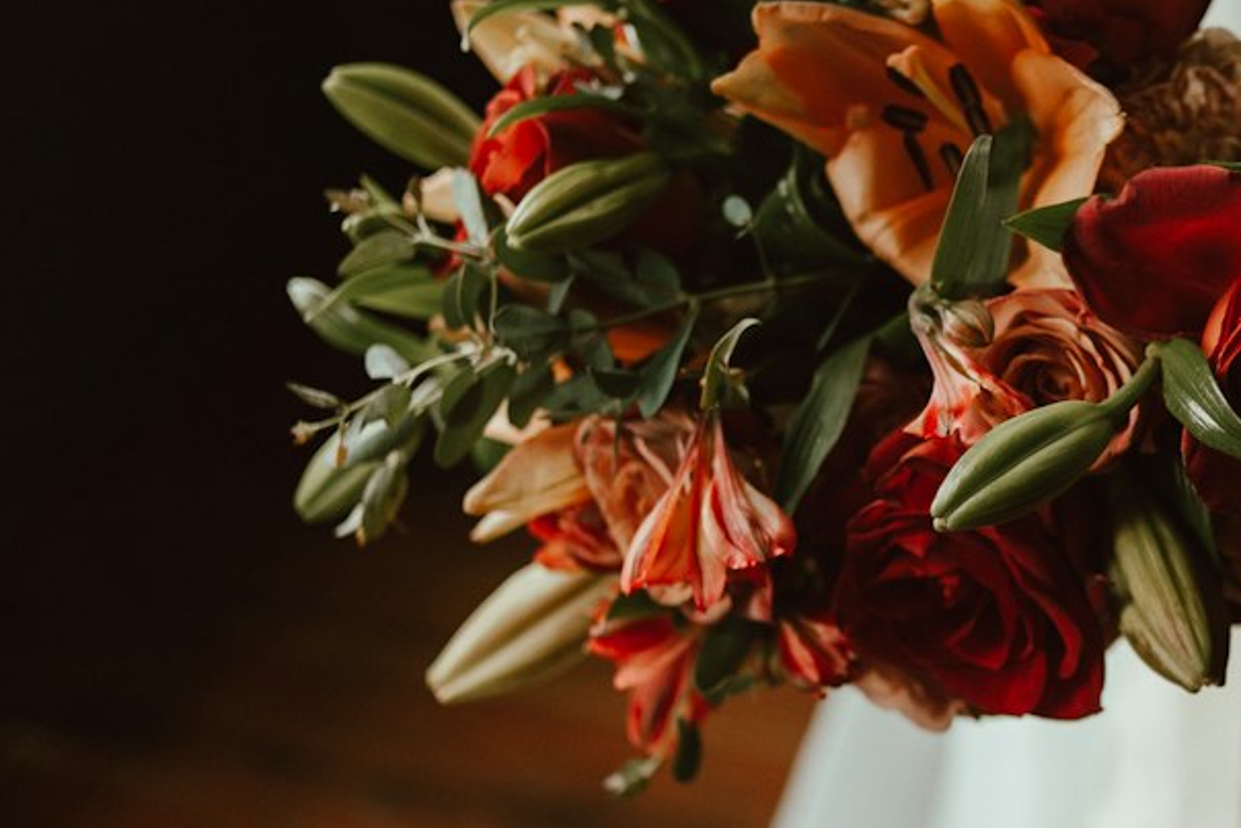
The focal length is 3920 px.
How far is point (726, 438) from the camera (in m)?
1.111
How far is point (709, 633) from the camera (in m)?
1.154
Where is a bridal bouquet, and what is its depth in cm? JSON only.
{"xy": [997, 239], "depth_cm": 107.3}
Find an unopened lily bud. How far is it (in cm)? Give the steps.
Location: (1168, 594)
Edges: (1124, 483), (1202, 687)
Span in the image = √((1202 − 1124)² + (687 − 483)²) = 218 px
True span ≈ 6.0 cm
Distance = focal length × true span ÷ span in the image = 3920 × 6.0 ÷ 218 = 107.9 cm
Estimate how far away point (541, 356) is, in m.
1.114
